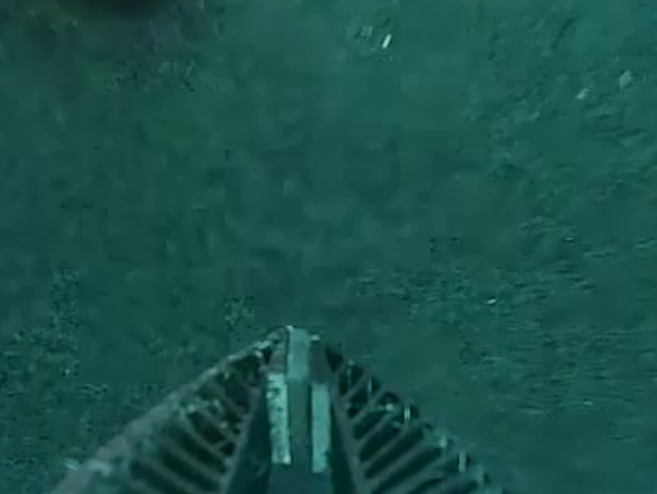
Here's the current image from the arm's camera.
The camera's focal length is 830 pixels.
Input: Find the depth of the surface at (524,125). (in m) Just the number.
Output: 0.173
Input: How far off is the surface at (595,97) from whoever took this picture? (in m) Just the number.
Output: 0.173
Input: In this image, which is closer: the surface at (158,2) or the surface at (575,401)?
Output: surface at (158,2)
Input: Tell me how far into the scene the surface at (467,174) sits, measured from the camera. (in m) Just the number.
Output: 0.174
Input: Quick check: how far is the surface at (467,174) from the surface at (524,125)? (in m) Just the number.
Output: 0.016
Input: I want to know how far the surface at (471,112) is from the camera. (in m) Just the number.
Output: 0.171
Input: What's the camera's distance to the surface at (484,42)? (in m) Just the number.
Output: 0.169
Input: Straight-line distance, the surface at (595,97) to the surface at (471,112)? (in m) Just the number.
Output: 0.027
